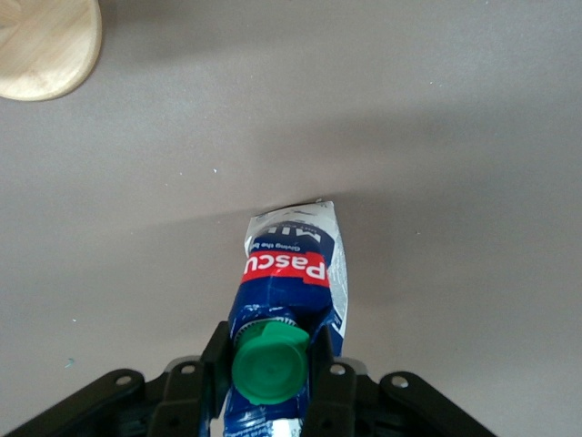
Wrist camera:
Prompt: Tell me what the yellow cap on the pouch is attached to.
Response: The cap is green, not yellow, and it's attached to the blue pouch.

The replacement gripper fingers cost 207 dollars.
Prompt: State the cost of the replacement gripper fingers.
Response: The replacement gripper fingers cost 207 dollars.

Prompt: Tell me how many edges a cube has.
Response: A cube has 12 edges.

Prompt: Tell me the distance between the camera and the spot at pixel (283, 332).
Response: ~13.7 cm.

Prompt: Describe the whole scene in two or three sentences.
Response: A black gripper holds a blue and silver pouch with a green cap and a red label above a plain grey surface. Part of a round, light wooden object shows in the top left corner. Soft shadows fall across the surface.

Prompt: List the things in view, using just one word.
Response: Pouch

